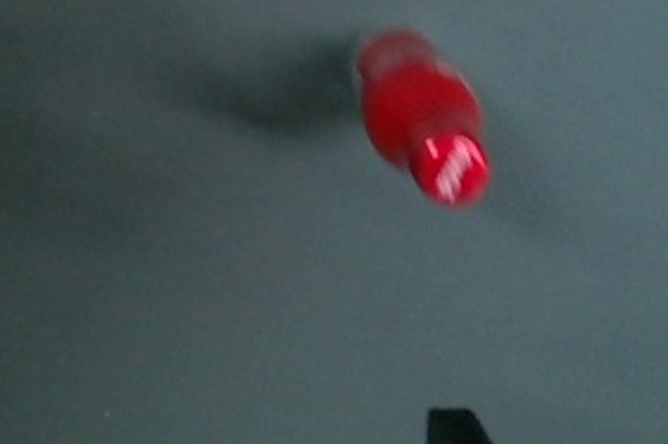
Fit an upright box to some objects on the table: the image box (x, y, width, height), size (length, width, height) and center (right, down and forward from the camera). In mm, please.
red bottle: [357, 28, 133, 179]; [43, 43, 187]; [35, -63, 441] mm

